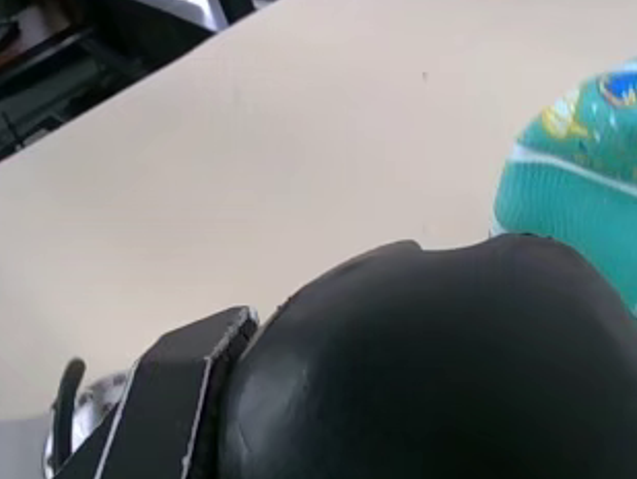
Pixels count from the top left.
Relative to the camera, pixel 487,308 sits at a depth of 6.3 centimetres.
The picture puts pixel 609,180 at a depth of 26.8 centimetres.
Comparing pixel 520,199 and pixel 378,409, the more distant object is pixel 520,199.
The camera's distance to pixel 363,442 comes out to 5.9 centimetres.
